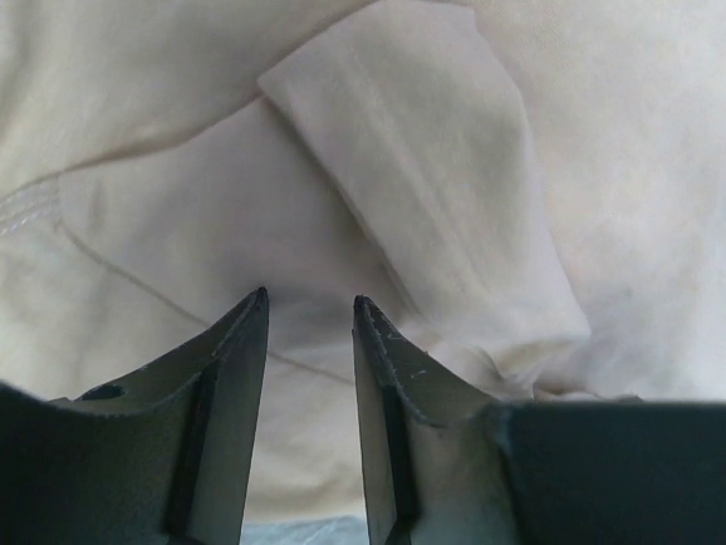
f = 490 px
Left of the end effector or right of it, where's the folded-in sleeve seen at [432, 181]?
right

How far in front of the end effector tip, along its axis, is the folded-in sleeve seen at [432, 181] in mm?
18

